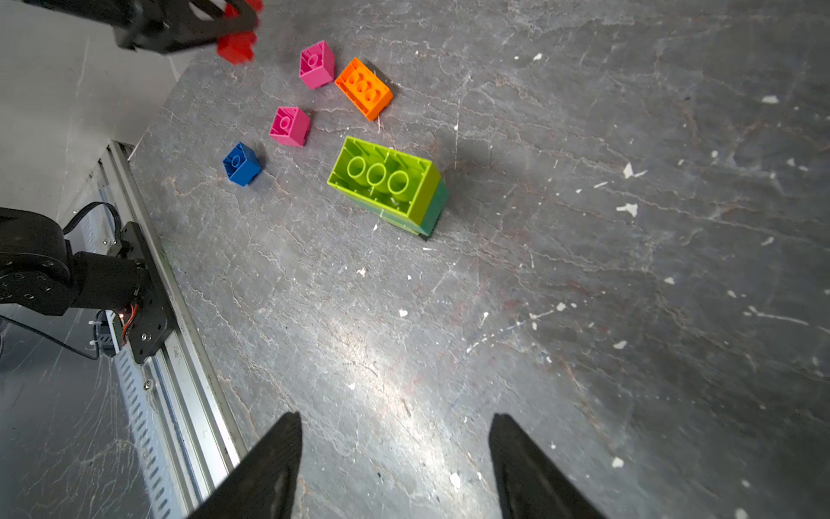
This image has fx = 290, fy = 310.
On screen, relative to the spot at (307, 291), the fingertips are lower.
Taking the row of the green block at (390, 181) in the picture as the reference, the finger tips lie below it.
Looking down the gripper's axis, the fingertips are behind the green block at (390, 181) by 11 centimeters.
